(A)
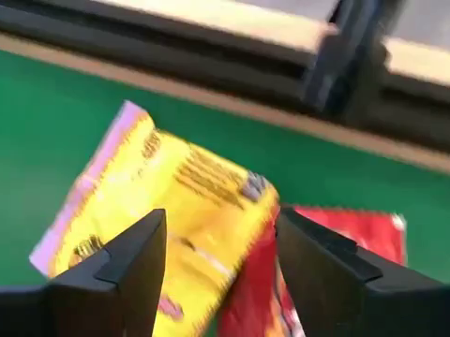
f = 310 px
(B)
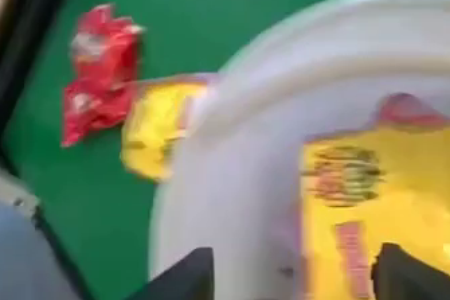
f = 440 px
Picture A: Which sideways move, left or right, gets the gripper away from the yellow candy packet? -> right
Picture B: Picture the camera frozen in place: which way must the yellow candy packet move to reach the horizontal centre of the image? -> right
